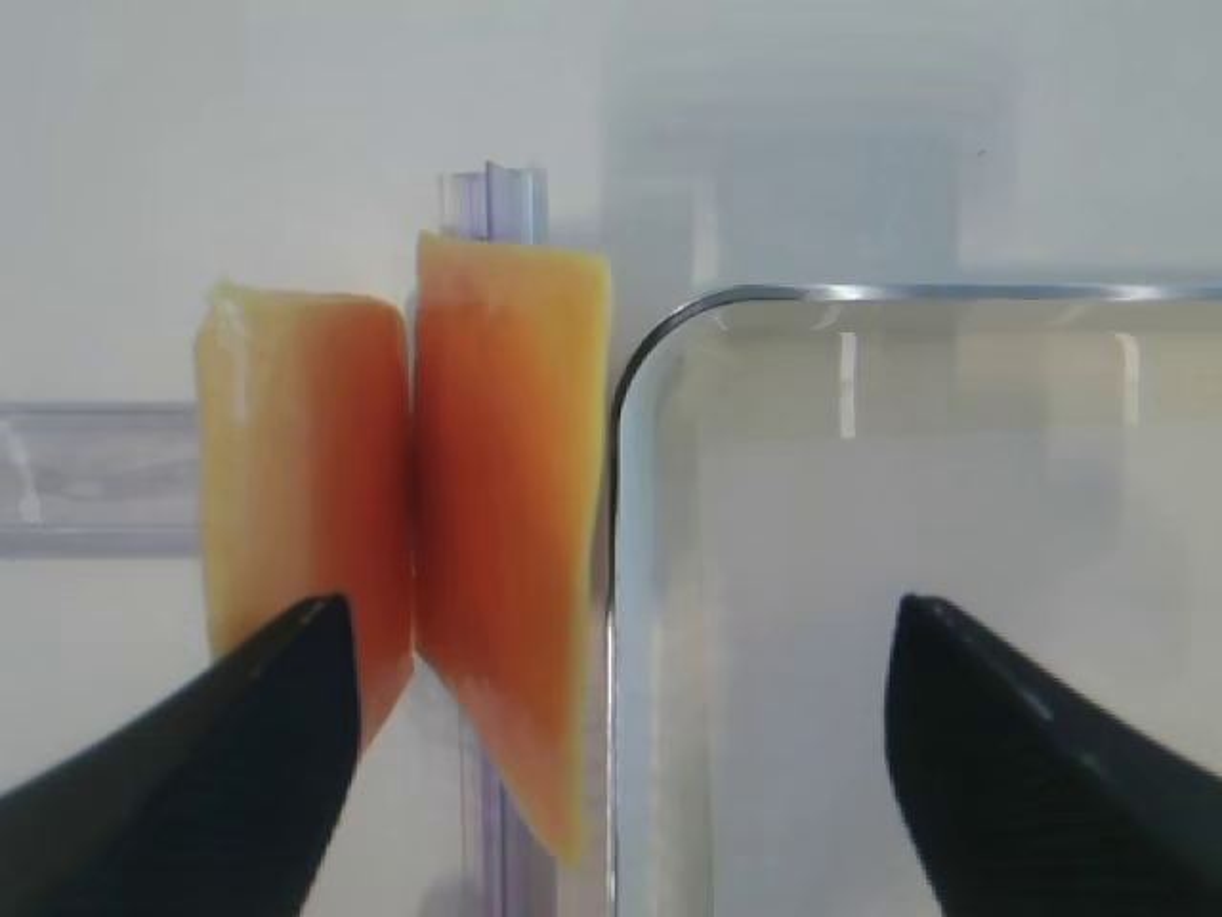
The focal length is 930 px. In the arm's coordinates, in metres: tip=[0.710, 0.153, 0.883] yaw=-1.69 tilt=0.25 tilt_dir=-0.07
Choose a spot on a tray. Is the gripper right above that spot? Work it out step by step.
Tray: at (650, 574)
Going straight down, the gripper lands at: (619, 491)
Gap right in the picture ≈ 0.007 m
Gap up in the picture ≈ -0.020 m
Picture right, in the arm's axes = (cos(yaw), sin(yaw)) = (cos(-1.69), sin(-1.69)) = (-0.119, -0.993)
Picture up, in the arm's axes = (-sin(yaw), cos(yaw)) = (0.993, -0.119)
Move = gap right · picture right + gap up · picture up = 0.007 · (-0.119, -0.993) + (-0.020) · (0.993, -0.119) = (-0.021, -0.005) m
Goal = tip + move = (0.710, 0.153) + (-0.021, -0.005) = (0.689, 0.148) m
Distance to move = √((-0.021)² + (-0.005)²) = 0.022 m
Lined up (within 0.02 m)? 0.022 ≥ 0.02, so no
